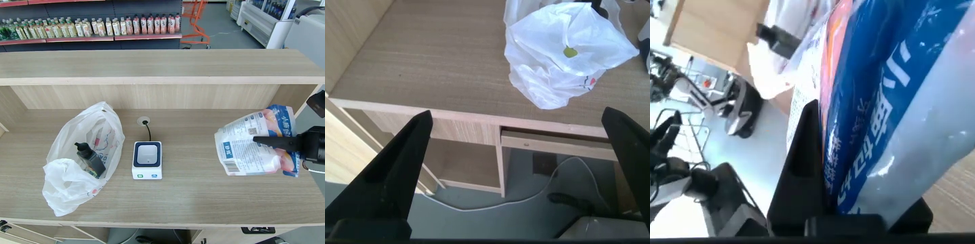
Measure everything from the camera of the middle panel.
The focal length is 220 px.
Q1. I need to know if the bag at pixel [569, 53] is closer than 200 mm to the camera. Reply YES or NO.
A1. NO

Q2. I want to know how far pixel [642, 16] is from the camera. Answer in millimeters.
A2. Depth: 485 mm.

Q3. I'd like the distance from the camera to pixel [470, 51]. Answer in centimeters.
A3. 44.9 cm.

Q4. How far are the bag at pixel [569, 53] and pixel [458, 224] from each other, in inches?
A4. Straight line: 32.8 in.

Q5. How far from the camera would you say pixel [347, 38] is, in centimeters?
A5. I'd estimate 43.7 cm.

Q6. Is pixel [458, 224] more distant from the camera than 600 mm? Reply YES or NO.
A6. YES

